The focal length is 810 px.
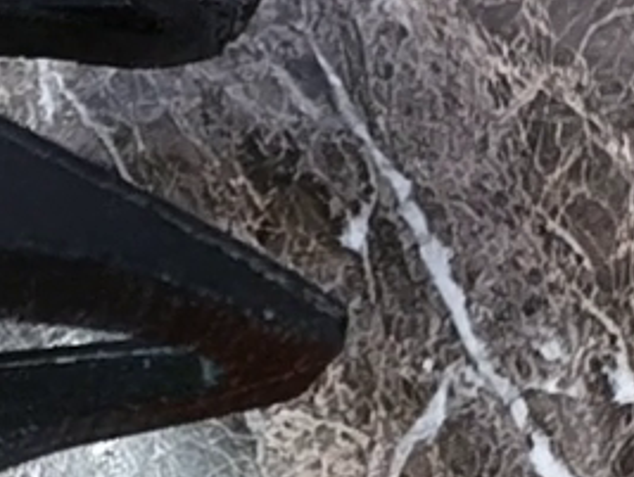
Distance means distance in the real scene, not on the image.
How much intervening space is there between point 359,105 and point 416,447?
0.267 ft

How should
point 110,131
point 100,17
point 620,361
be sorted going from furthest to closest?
point 110,131, point 620,361, point 100,17

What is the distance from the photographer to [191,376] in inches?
3.74

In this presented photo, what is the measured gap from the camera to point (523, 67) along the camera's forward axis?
0.19 m

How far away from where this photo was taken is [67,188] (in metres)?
0.07

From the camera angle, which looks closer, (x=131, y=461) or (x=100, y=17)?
(x=100, y=17)

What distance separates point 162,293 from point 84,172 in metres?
0.01

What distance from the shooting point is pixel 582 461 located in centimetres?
17.1

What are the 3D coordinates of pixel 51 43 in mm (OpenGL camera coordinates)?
(-51, 38, -149)

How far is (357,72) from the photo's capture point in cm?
19.7

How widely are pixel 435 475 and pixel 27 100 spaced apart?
0.14 metres

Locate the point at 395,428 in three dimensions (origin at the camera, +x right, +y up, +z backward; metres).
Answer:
(0.018, -0.042, -0.178)

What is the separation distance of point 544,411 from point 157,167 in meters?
0.11

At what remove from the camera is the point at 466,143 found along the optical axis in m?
0.19

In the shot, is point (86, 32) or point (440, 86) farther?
point (440, 86)

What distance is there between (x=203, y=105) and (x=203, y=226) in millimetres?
123

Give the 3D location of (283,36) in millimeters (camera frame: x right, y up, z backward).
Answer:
(-8, 51, -201)

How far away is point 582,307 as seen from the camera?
178 millimetres

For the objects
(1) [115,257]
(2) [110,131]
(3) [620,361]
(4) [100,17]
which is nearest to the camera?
(1) [115,257]

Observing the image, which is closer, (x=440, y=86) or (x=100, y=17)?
(x=100, y=17)

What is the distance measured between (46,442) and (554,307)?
123 millimetres

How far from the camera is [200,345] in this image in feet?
0.28

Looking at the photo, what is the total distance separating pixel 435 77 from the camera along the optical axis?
7.64 inches
